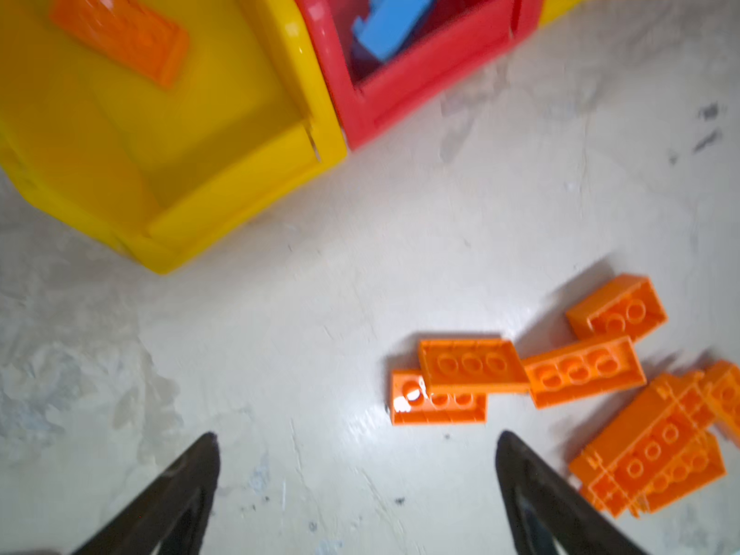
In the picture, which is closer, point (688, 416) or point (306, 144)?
point (306, 144)

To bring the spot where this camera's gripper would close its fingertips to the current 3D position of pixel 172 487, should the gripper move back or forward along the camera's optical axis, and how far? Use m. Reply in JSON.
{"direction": "back", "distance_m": 0.025}

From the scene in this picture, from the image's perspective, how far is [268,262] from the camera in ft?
0.65

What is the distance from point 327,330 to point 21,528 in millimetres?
234

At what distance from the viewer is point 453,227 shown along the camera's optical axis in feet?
0.69

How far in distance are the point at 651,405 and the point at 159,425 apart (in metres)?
0.33

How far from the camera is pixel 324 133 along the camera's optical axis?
150 mm

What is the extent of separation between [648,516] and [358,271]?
0.945ft

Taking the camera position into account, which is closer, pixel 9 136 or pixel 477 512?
pixel 9 136

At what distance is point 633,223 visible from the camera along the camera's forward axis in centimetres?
22.6

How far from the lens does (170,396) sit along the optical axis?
201mm

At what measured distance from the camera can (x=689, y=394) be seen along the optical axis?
0.23 metres

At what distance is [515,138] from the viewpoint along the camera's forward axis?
209mm

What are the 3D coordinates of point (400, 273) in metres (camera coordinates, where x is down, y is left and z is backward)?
(-0.003, -0.020, -0.210)

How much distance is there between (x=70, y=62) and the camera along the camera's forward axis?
0.547 feet

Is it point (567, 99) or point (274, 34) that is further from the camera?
point (567, 99)

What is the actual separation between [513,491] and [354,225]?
0.15 metres

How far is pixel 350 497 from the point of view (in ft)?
0.73

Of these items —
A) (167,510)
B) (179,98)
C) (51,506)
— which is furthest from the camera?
(51,506)

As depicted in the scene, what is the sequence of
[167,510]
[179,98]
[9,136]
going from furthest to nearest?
[179,98] > [9,136] > [167,510]

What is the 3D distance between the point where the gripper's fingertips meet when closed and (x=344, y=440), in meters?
0.14

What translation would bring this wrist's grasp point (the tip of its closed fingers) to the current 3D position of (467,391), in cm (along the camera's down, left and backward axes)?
(1.7, -6.4, -10.0)

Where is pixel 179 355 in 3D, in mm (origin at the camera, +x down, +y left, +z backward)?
(47, 124, -198)

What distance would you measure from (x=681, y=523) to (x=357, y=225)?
1.089 feet

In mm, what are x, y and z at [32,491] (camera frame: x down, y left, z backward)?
(131, 220, -197)

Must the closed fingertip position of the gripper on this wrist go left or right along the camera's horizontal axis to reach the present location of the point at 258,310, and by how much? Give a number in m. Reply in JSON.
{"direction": "left", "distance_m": 0.068}

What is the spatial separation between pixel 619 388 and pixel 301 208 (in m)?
0.23
